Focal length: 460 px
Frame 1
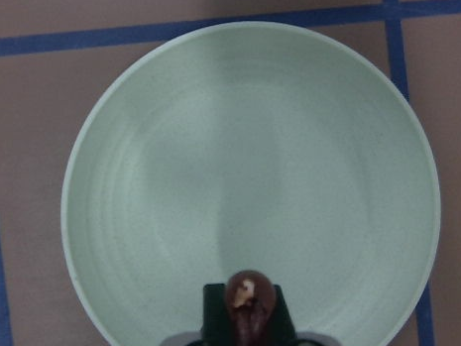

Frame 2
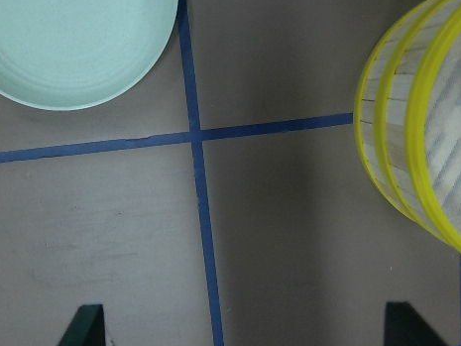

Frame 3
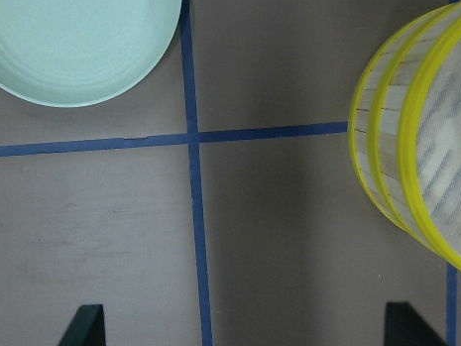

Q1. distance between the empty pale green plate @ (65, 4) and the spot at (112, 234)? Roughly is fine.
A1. 22 cm.

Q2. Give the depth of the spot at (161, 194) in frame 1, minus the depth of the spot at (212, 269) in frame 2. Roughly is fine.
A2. -17 cm.

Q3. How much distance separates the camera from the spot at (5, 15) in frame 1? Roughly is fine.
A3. 26 cm.

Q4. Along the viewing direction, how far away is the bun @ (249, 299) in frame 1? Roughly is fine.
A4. 15 cm.

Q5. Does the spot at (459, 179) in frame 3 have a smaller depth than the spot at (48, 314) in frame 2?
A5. Yes.

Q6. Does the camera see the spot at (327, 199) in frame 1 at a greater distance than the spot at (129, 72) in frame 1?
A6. Yes.

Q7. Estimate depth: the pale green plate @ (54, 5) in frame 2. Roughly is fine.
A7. 39 cm.

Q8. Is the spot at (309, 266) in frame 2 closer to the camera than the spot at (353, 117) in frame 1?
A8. No.

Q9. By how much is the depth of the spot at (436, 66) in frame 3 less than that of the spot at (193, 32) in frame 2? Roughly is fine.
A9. 10 cm.

